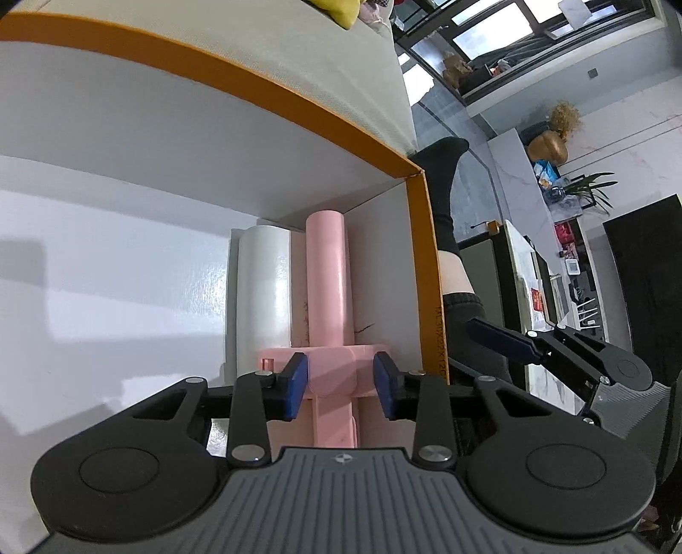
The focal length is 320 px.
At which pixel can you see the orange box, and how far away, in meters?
(299,105), 0.119 meters

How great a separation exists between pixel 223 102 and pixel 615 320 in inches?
89.90

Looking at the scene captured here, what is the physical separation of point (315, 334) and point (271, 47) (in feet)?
1.057

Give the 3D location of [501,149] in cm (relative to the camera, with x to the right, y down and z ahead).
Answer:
(129.7, -112.5, 222.2)

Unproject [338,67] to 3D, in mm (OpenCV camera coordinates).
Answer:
(-8, -291, 351)

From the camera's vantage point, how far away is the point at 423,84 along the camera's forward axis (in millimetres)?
1884

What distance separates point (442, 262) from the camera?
33.6 centimetres

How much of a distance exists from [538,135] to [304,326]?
273.0 centimetres

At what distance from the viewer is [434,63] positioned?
222.2 centimetres

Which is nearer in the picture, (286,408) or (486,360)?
(286,408)

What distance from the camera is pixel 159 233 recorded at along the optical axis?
0.545 feet

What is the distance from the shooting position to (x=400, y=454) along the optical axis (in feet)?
0.200

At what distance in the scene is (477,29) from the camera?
2.440 m

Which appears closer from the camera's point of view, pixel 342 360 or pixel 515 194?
pixel 342 360

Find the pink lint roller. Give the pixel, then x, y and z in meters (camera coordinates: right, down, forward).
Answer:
(326,277), at (-0.010, -0.004, 0.175)

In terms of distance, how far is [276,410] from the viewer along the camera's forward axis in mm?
97

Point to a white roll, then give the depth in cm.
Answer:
[262, 294], 17.9 cm

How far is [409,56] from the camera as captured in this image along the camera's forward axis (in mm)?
1932

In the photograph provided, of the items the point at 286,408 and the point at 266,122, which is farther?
the point at 266,122

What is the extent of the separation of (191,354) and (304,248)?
95 millimetres
